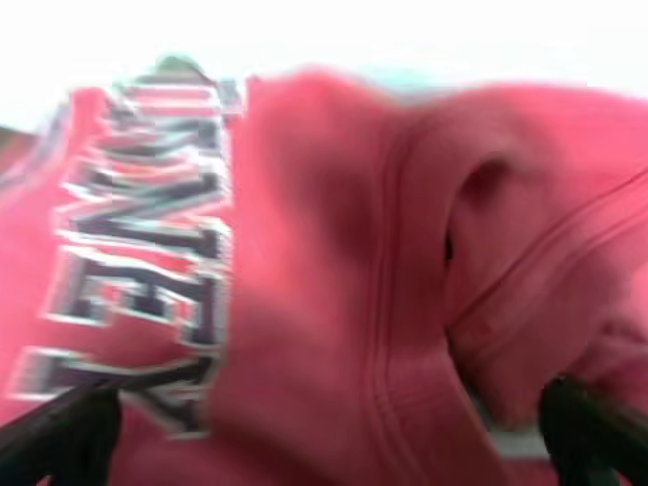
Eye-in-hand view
<question>The spot at pixel column 2, row 239: more than 7 centimetres from the lens or not?
Options: No | Yes</question>
<answer>Yes</answer>
<question>camera to the spot at pixel column 427, row 131 distance pls
Options: 12 centimetres | 6 centimetres | 25 centimetres</question>
<answer>12 centimetres</answer>
<question>What distance separates the spot at pixel column 578, row 344 from the spot at pixel column 427, row 131?
Options: 14 centimetres | 7 centimetres | 30 centimetres</question>
<answer>7 centimetres</answer>
<question>How far is the spot at pixel column 355, row 462 from where the picture was taken?
Options: 14 centimetres | 10 centimetres</question>
<answer>10 centimetres</answer>
